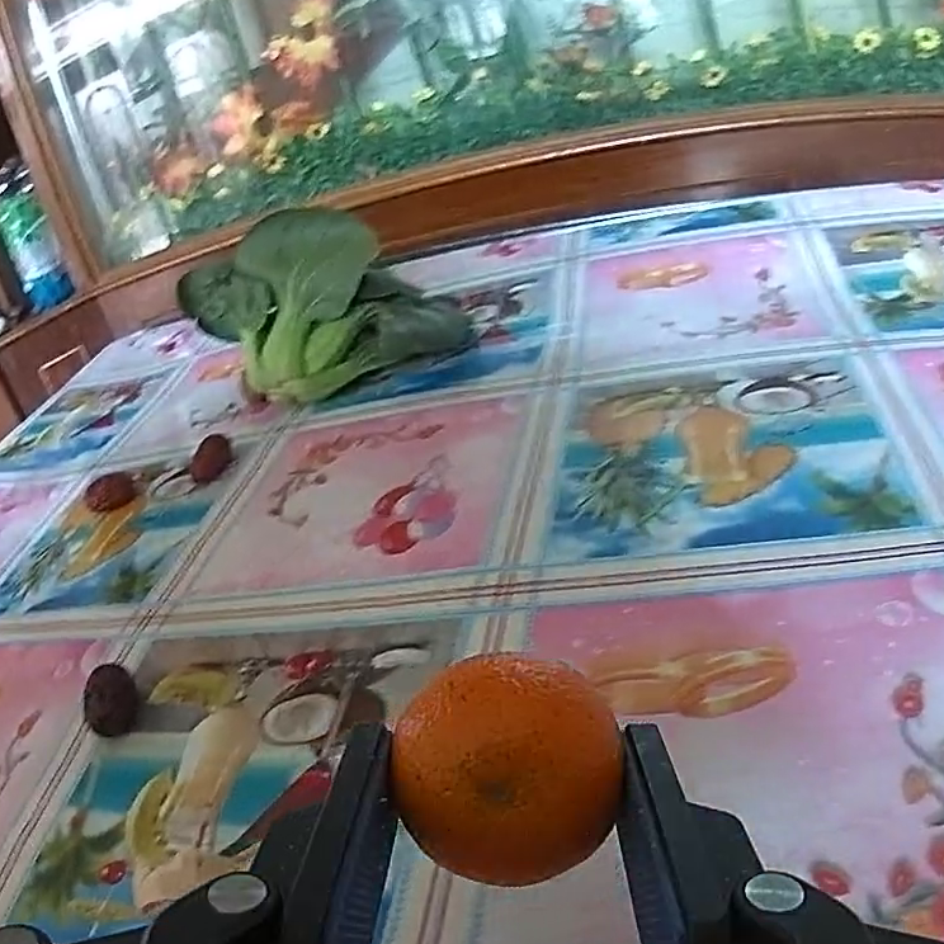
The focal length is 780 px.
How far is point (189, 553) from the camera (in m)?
0.32
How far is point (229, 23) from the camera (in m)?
1.06
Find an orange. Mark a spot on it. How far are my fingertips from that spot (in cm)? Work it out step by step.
Where the fingertips would meet: at (511, 757), depth ≈ 12.9 cm
Orange: at (503, 769), depth ≈ 10.3 cm
Forward = object depth − fingertip depth = 10.3 − 12.9 = -2.6 cm
Right of the fingertips ≈ -0.1 cm
Down from the fingertips ≈ -0.6 cm
Straight-line distance = √(forward² + right² + down²) = √((-2.6)² + (-0.1)² + (-0.6)²) = 2.7 cm
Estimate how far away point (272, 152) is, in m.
1.18
